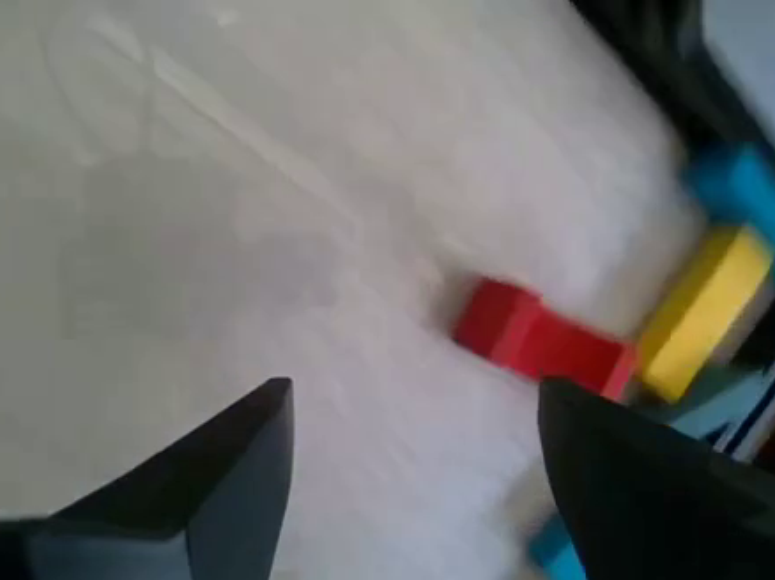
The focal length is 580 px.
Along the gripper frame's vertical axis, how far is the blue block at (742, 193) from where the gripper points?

0.021 meters up

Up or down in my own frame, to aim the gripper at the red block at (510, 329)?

down

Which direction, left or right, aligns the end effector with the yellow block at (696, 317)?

right

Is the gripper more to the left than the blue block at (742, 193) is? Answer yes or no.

yes

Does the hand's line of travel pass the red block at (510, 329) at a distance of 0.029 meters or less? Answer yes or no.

no

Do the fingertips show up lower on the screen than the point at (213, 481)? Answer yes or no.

no

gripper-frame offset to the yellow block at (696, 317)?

0.137 meters to the right, 0.032 meters down and 0.140 meters forward

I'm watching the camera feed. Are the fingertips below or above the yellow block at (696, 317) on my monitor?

below

